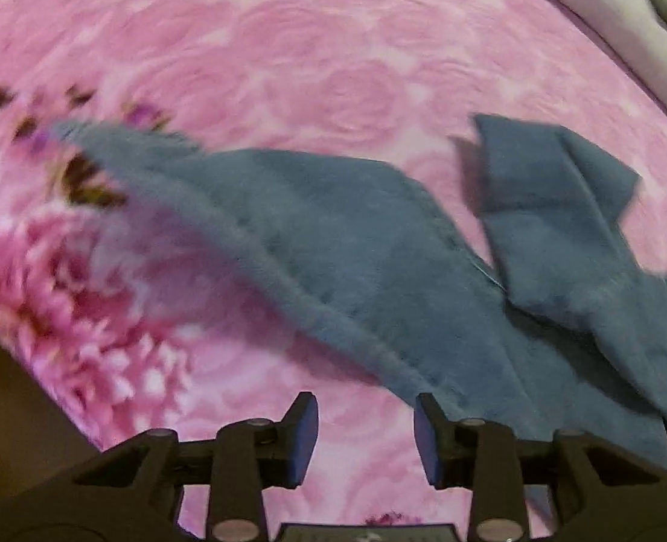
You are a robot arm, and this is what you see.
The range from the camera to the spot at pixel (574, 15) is fifty-eight centimetres.
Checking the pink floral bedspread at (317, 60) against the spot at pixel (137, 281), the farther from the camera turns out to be the pink floral bedspread at (317, 60).
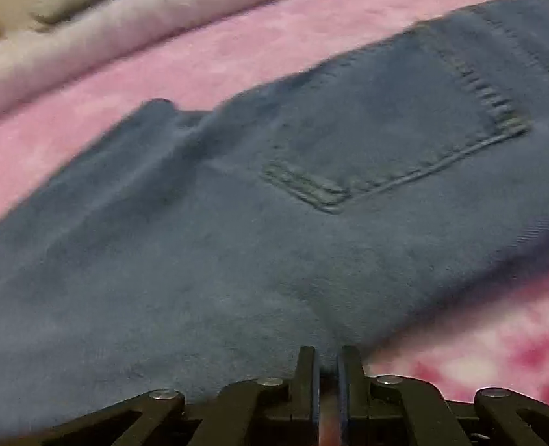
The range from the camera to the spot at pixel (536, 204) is sixteen centimetres.
